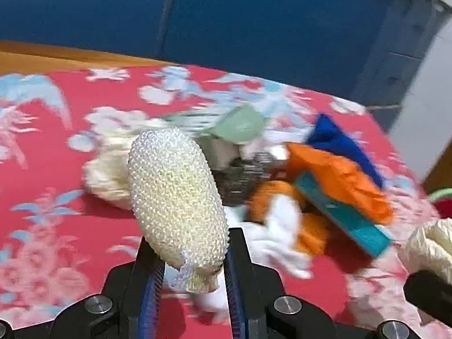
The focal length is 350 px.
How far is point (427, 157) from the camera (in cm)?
134.8
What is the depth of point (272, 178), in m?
0.275
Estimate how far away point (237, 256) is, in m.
0.098
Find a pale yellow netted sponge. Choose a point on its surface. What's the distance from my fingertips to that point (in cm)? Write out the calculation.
Where the fingertips would meet: pixel (196, 237), depth ≈ 13.1 cm
Pale yellow netted sponge: pixel (177, 207), depth ≈ 9.7 cm
Ahead = object depth - fingertip depth = 9.7 - 13.1 = -3.4 cm
Right of the fingertips ≈ -0.5 cm
Down from the fingertips ≈ -1.8 cm
Total distance = √(ahead² + right² + down²) = √((-3.4)² + (-0.5)² + (-1.8)²) = 3.9 cm
